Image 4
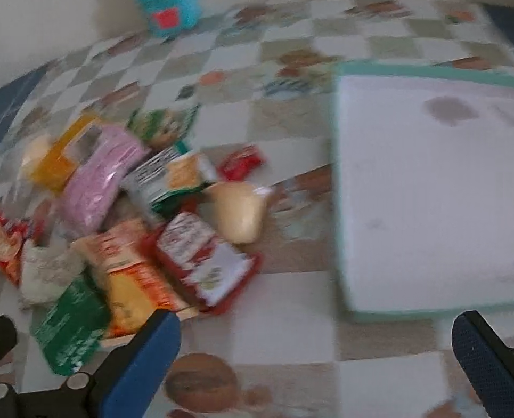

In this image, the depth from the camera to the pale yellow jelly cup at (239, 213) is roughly 21.7cm.
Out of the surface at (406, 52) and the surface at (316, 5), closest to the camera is the surface at (406, 52).
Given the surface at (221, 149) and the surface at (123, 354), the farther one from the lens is the surface at (221, 149).
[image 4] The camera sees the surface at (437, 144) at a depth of 24.7cm.
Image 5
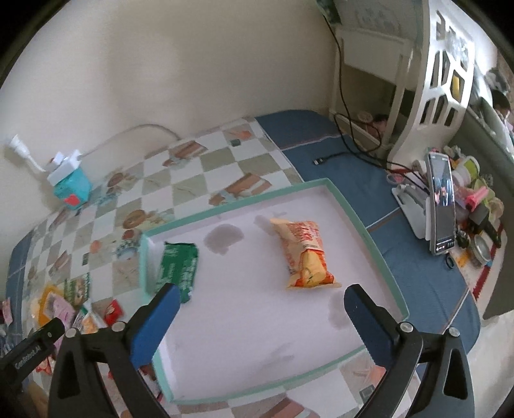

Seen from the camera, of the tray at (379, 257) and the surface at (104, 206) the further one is the surface at (104, 206).
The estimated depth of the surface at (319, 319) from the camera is 20.5cm.
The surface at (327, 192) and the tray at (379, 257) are 13.2cm apart.
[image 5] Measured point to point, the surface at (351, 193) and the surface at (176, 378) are 37.6cm apart.
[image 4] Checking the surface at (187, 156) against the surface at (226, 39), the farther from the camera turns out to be the surface at (226, 39).
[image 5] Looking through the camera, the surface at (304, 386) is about 16.3cm away.
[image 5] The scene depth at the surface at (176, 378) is 16.9cm.
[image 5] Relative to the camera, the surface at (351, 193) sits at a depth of 30.8cm.
